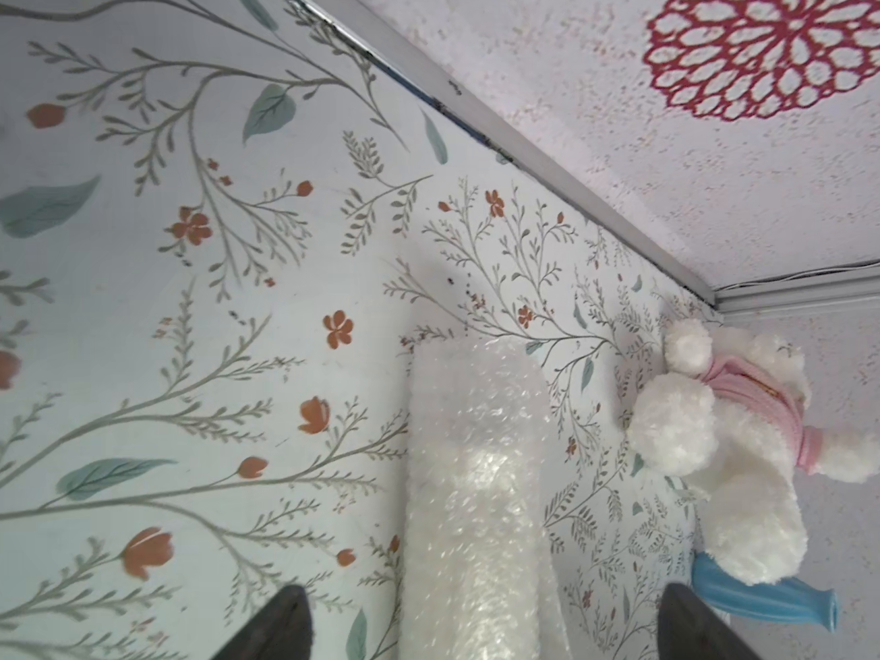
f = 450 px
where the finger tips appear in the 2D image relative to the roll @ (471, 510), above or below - below
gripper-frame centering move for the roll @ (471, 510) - left 1 cm, down 6 cm
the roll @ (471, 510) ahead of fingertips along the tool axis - 9 cm
